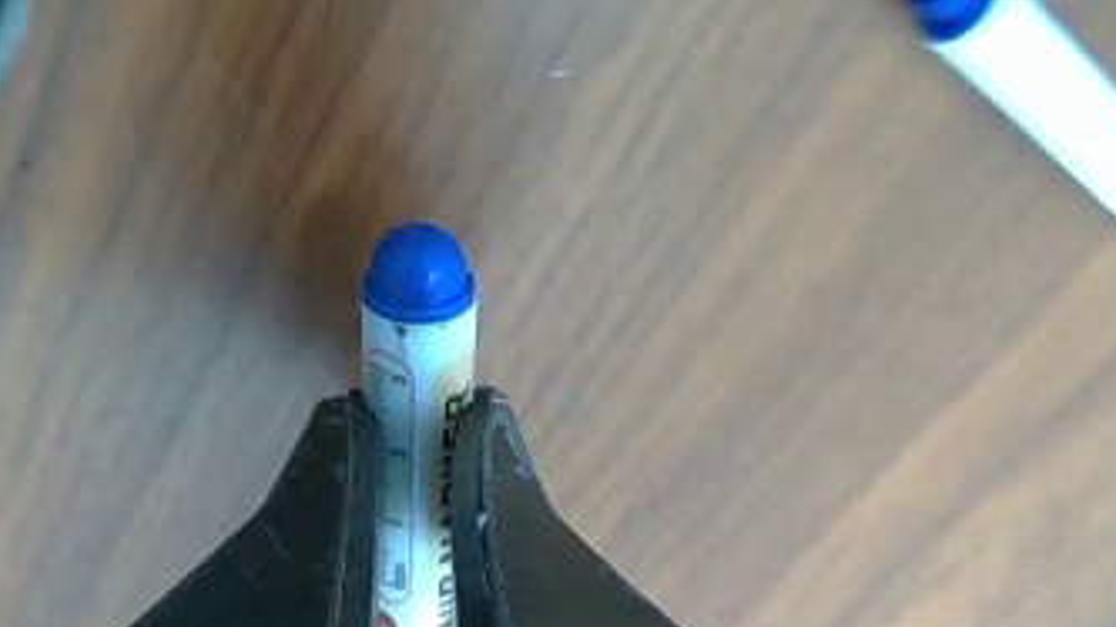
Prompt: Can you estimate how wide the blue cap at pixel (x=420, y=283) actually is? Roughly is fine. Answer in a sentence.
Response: The real-world width of the blue cap at pixel (x=420, y=283) is close to 1 cm.

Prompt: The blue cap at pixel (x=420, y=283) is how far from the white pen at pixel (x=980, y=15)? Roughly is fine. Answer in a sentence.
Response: distance from the white pen at pixel (x=980, y=15) to the blue cap at pixel (x=420, y=283) is roughly 7 cm

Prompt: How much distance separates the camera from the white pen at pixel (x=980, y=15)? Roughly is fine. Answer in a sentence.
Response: Along the camera's viewing axis, the white pen at pixel (x=980, y=15) is 14 cm out.

